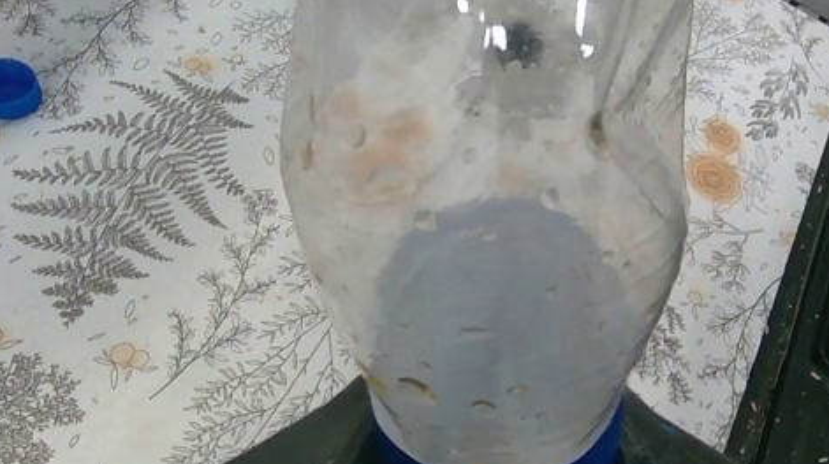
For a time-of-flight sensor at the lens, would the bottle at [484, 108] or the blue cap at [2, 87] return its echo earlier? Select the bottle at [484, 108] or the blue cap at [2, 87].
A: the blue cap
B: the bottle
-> B: the bottle
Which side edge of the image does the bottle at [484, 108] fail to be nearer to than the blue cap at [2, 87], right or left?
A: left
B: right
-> A: left
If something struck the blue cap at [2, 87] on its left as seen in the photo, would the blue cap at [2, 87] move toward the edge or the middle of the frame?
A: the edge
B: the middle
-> B: the middle
